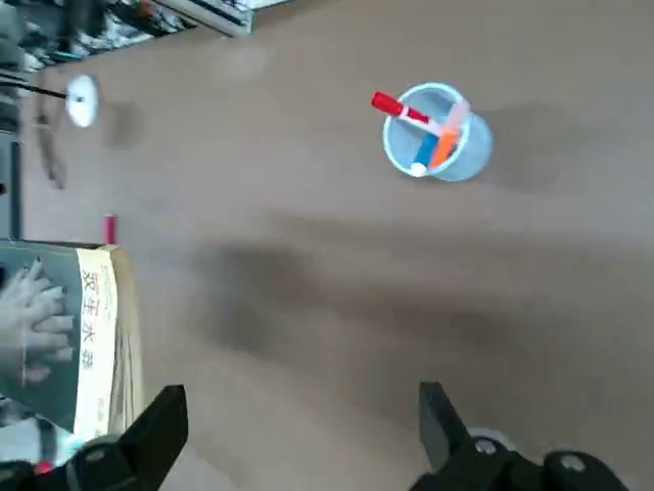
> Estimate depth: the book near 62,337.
38.4 cm, roughly.
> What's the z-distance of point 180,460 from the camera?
The camera is 85.6 cm from point 180,460.
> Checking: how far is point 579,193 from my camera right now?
Roughly 39.3 cm.
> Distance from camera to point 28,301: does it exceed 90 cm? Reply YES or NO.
NO
